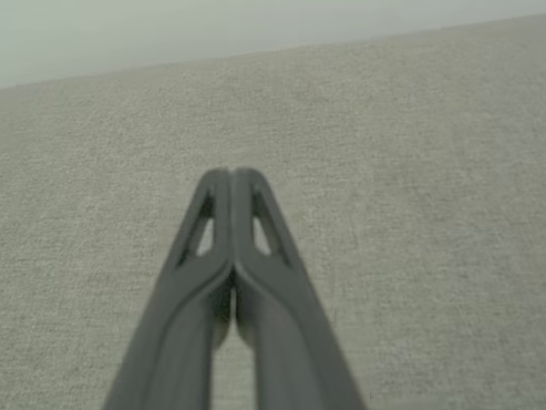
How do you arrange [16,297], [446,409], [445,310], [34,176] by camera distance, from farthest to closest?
[34,176] > [16,297] > [445,310] > [446,409]

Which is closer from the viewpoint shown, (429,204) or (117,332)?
(117,332)

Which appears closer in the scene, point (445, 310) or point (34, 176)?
point (445, 310)

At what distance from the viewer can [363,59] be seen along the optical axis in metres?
0.424

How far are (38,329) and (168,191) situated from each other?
107 millimetres

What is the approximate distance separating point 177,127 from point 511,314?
0.236 metres

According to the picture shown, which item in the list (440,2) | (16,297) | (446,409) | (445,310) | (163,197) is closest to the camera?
(446,409)

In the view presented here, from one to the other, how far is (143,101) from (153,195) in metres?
0.127

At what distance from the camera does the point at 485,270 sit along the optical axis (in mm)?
260

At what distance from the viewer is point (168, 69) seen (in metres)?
0.473

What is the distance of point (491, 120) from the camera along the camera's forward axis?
33.8 centimetres

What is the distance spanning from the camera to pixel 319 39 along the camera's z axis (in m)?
0.624

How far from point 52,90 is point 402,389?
1.295 feet

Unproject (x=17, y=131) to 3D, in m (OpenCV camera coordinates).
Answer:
(-0.204, -0.058, 0.412)

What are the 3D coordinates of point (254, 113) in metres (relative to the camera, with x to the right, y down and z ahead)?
(-0.014, -0.064, 0.376)

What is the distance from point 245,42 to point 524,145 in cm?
39.1

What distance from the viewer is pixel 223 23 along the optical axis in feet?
2.009

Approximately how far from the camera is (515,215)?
0.921 ft

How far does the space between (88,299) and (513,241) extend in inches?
8.28

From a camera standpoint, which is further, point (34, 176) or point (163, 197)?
point (34, 176)

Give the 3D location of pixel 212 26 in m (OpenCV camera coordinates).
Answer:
(-0.071, -0.210, 0.614)

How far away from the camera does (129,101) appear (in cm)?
42.3

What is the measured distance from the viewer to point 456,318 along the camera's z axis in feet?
0.804
